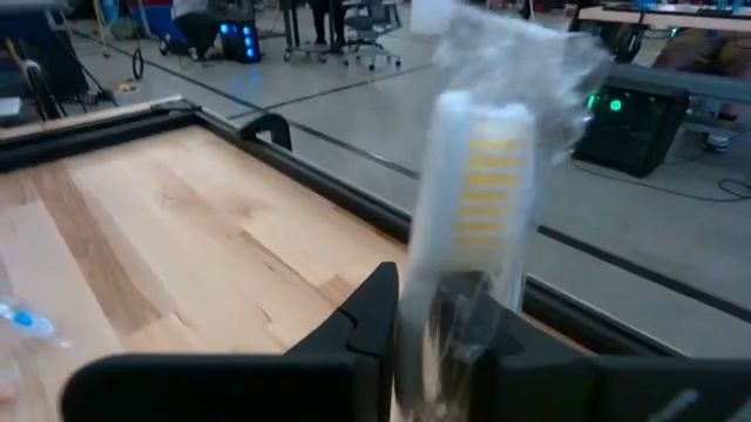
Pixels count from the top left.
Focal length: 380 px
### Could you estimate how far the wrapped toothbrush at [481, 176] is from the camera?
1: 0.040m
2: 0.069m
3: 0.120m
2

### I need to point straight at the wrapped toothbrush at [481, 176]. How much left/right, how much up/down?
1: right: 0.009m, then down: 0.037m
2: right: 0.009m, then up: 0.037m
2

